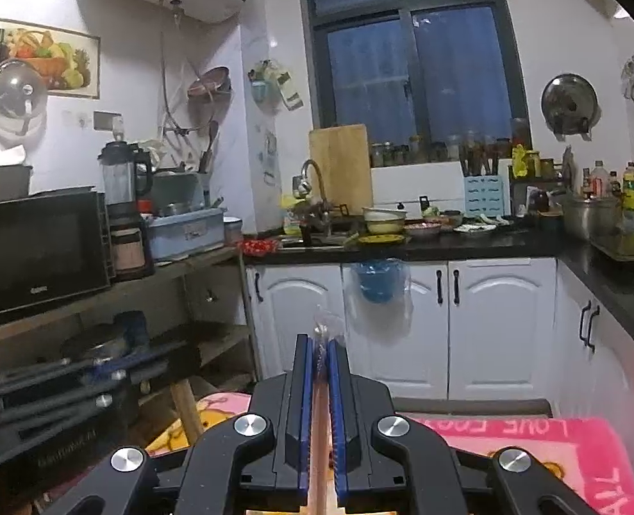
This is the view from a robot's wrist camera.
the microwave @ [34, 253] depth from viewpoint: 30.8 in.
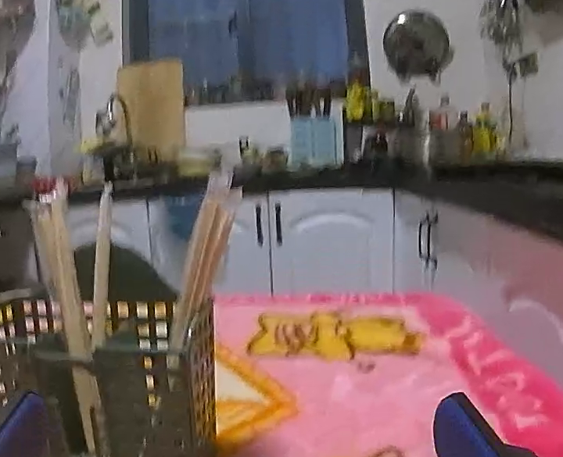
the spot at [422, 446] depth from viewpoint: 12.9 in.
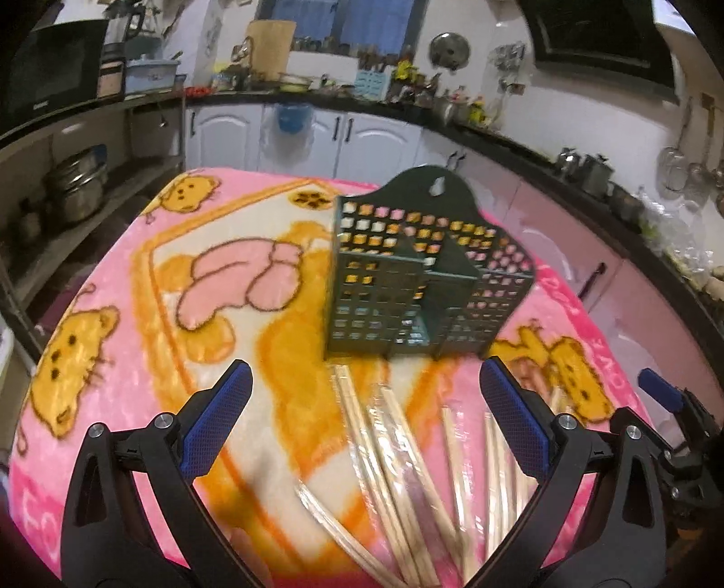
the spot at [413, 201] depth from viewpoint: 9.3 in.
